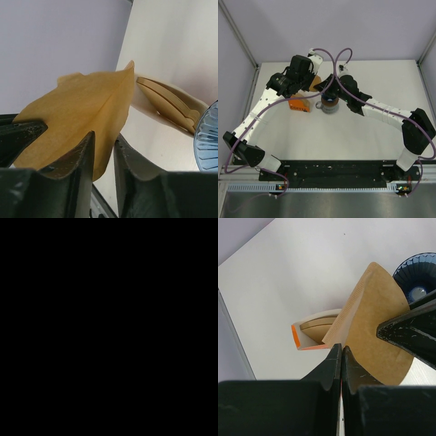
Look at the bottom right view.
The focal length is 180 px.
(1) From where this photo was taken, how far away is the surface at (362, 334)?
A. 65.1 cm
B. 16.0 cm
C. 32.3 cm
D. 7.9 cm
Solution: B
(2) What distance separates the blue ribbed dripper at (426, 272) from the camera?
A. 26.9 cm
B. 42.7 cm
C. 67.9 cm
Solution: A
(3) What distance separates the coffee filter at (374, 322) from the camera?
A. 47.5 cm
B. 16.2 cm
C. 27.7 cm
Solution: B
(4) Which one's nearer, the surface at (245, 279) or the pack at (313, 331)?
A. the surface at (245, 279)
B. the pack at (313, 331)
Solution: B
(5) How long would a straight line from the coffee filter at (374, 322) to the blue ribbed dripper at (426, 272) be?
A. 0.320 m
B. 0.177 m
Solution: B
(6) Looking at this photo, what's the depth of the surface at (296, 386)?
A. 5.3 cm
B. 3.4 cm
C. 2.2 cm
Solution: B
